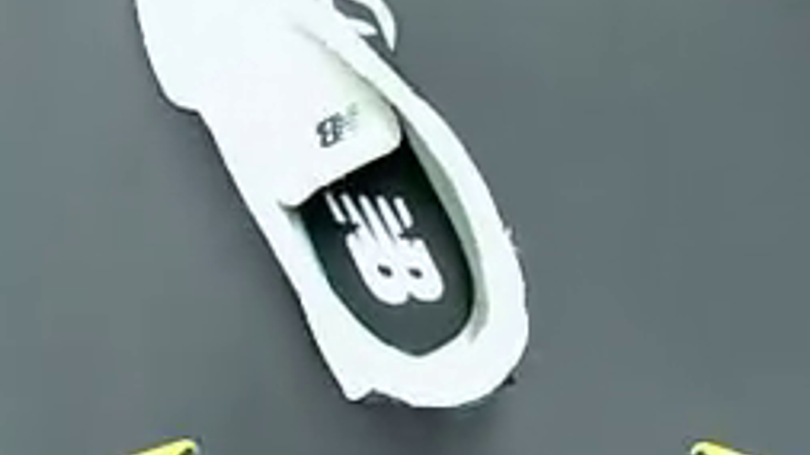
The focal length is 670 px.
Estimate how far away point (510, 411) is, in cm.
31.8
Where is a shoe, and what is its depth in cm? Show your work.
Position in the image: (267, 30)
Edges: (236, 183), (405, 80)
Apparent span = sqrt((405 - 236)^2 + (183 - 80)^2) = 198 px
Real span ≈ 7.4 cm
Distance from the camera = focal length * real span / apparent span = 670 * 7.4 / 198 = 25.0 cm
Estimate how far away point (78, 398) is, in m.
0.290
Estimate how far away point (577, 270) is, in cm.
33.3
